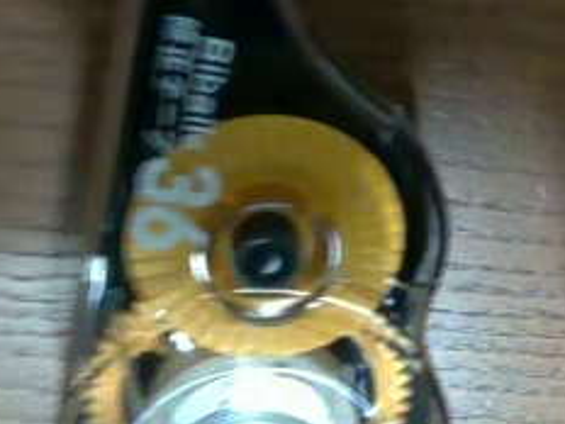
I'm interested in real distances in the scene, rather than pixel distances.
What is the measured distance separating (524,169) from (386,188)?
0.080ft

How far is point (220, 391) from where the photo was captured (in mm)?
90

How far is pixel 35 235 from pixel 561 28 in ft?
0.212

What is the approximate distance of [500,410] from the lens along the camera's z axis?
0.376 feet

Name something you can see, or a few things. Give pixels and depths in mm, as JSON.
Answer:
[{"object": "black-and-yellow correction tape dispenser", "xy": [247, 266], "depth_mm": 81}]

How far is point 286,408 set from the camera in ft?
0.301

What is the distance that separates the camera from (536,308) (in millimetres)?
106

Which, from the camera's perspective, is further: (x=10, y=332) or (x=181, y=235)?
(x=10, y=332)

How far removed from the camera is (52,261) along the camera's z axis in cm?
9.6

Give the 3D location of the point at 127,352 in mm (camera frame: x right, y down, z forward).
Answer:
(-17, 15, 89)

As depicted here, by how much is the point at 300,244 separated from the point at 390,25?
2.5cm

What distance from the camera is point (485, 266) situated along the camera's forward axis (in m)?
0.102

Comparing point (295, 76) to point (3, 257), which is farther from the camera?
point (3, 257)

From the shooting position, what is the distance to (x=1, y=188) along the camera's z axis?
0.090m

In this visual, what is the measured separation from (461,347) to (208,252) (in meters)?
0.044

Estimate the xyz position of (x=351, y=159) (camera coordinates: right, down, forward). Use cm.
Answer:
(0.7, -0.5, 7.7)

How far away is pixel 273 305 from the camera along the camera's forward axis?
84 mm
